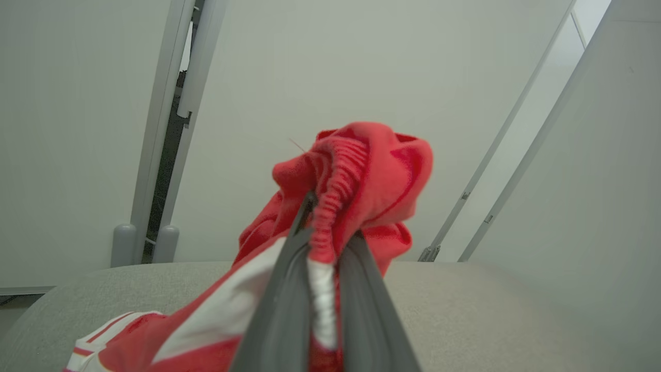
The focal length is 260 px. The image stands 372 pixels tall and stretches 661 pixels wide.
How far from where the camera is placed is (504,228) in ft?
2.734

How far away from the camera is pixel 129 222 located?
19.79 inches

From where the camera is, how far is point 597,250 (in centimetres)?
59.7

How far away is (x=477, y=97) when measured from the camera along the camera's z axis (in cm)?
80.3

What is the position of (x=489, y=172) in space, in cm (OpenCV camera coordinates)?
(60.2, -4.8, 92.4)

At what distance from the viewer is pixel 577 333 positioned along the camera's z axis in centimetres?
51.2

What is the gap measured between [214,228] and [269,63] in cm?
39.1

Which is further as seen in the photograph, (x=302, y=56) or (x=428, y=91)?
(x=428, y=91)

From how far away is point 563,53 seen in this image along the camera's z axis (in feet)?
2.541

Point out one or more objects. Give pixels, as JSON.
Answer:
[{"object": "red garment", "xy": [372, 166]}]

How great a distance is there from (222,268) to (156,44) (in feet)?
1.224

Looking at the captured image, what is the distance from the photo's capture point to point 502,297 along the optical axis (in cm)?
55.3

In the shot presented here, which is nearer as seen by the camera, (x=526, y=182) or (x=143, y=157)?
(x=143, y=157)

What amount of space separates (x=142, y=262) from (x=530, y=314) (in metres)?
0.858

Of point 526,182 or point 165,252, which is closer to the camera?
point 165,252

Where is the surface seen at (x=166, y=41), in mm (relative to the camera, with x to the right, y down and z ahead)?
(-263, -236, 404)

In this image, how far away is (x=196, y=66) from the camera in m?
0.437

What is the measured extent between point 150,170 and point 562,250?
1.029 meters
